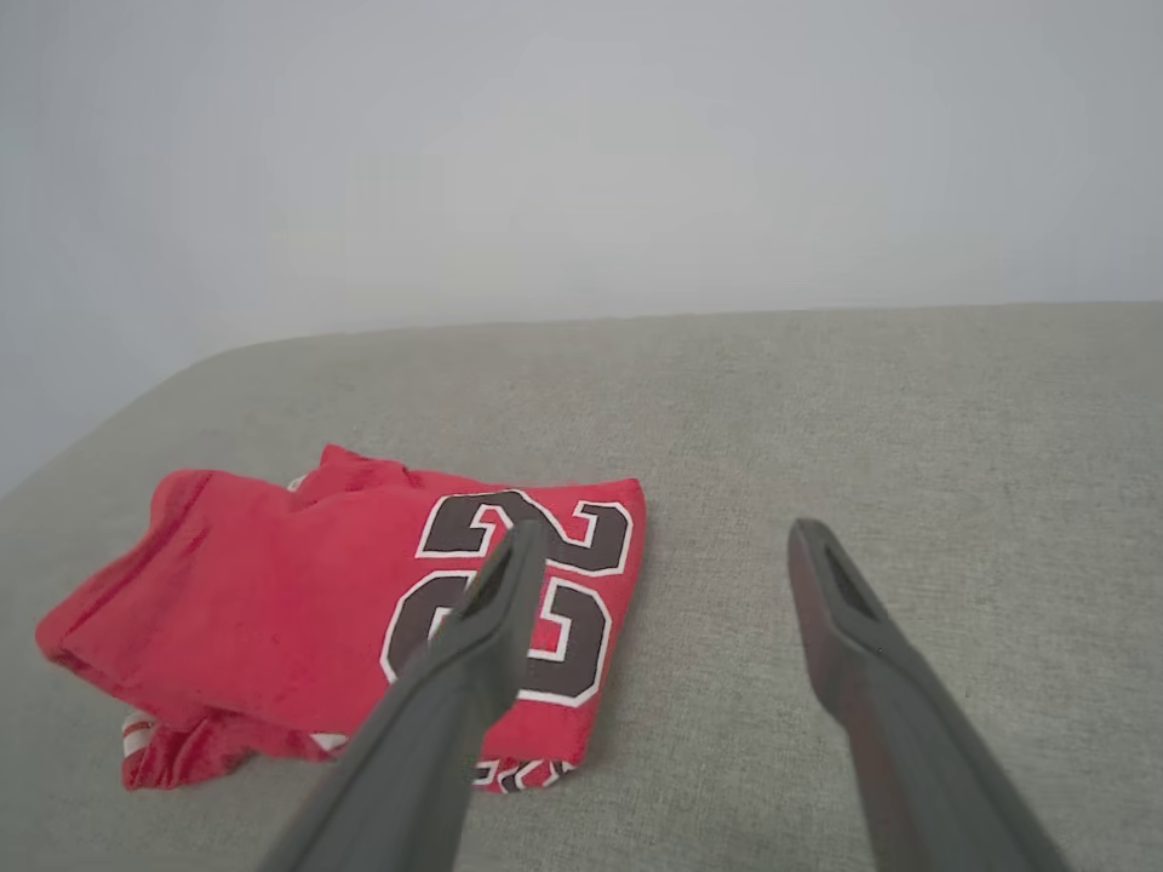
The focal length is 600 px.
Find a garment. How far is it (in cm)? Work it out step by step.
Position in the image: (341, 618)
Endpoints: (46, 615), (624, 621)
Span in the image = √((624 − 46)² + (621 − 615)²) = 578 px
Physical span ≈ 22.3 cm
Depth = focal length × physical span ÷ span in the image = 600 × 22.3 ÷ 578 = 23.1 cm
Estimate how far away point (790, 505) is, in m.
0.276
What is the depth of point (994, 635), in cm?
21.3
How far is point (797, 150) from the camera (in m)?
0.522
